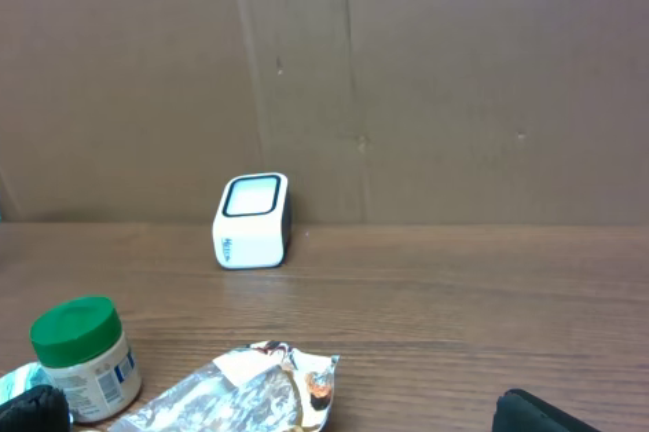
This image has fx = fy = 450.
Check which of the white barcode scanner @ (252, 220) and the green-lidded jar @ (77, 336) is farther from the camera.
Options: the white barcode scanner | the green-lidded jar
the white barcode scanner

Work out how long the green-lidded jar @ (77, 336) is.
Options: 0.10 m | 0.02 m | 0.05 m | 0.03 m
0.10 m

